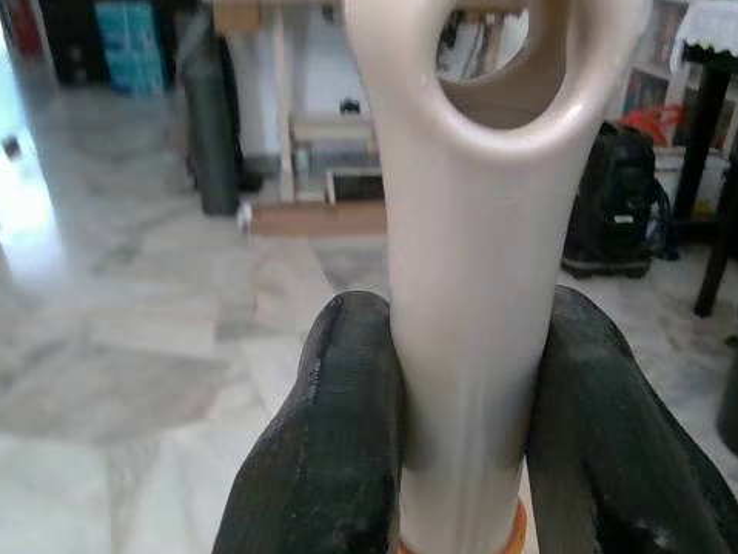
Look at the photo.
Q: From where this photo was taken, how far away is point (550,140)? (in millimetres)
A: 62mm.
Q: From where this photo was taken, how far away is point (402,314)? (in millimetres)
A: 78mm.
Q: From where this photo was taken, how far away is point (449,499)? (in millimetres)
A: 91mm.
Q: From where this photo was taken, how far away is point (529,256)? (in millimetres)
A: 70mm.
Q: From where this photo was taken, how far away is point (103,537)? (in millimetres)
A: 1069mm.
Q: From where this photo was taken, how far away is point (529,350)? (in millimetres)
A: 79mm.
